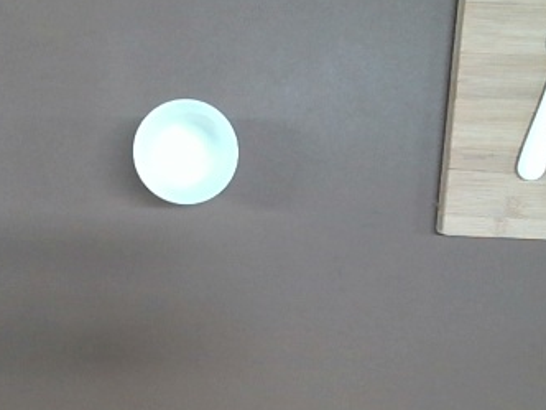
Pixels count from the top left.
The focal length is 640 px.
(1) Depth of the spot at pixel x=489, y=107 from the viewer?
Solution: The depth is 21.7 in.
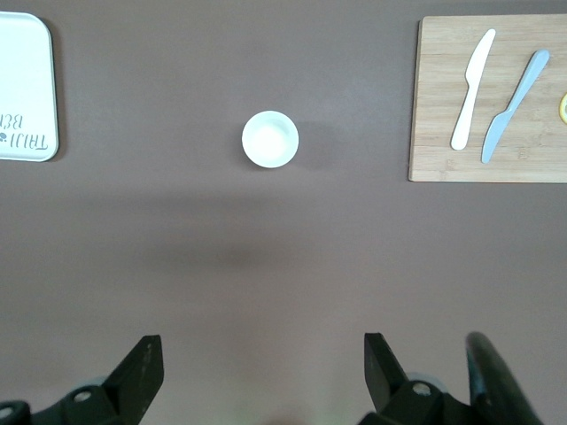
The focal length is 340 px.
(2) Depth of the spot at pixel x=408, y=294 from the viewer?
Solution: The depth is 22.9 in.
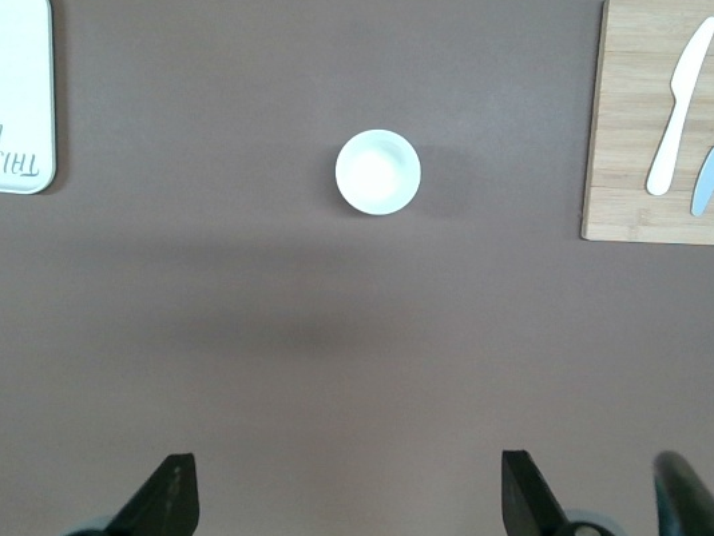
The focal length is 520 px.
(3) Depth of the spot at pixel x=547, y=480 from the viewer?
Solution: The depth is 23.1 in.
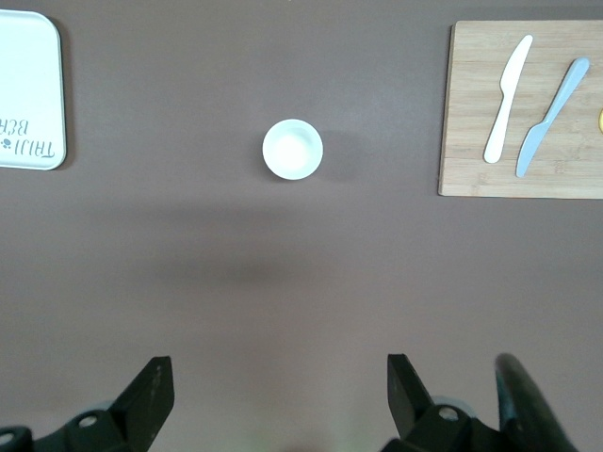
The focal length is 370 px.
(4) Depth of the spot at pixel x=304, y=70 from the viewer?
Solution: The depth is 20.5 in.
